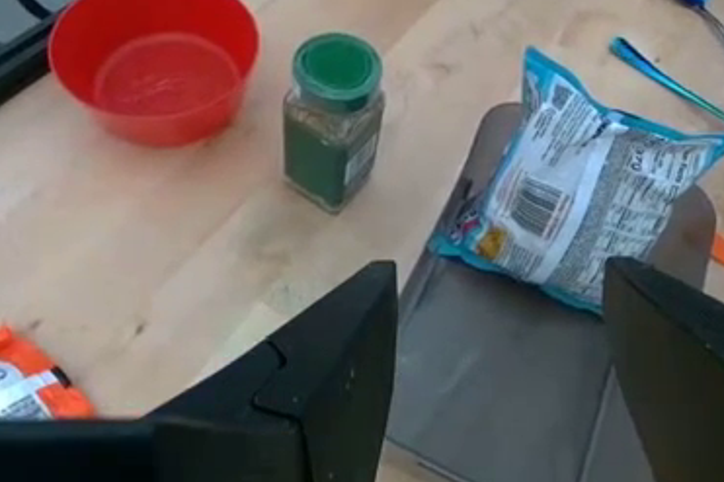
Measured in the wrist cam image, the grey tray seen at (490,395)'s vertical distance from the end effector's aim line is 17.7 cm down.
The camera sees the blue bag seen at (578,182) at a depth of 31.7 cm.
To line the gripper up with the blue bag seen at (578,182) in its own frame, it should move 5.9 cm to the right and 5.9 cm down.
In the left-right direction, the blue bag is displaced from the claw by 5.9 cm to the right.
